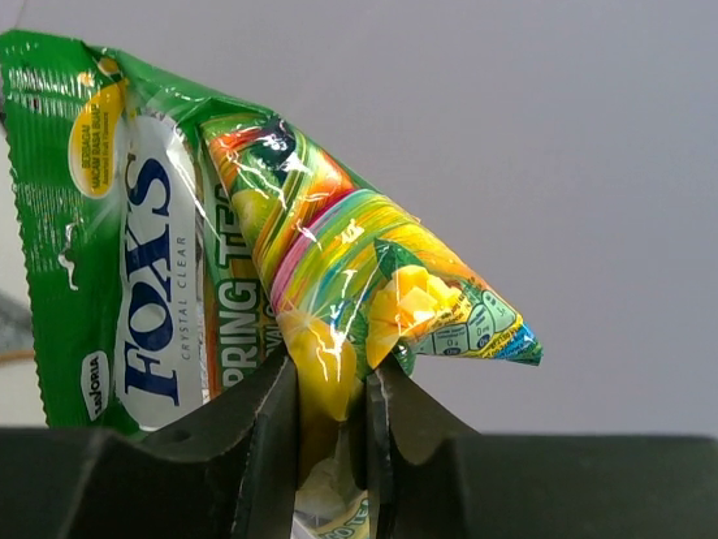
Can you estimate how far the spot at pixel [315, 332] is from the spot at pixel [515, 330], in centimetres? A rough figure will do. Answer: 6cm.
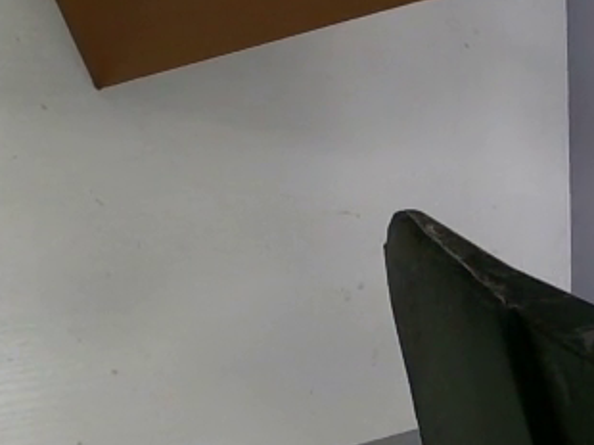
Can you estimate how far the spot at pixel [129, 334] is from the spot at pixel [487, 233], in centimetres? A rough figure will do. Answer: 37cm.
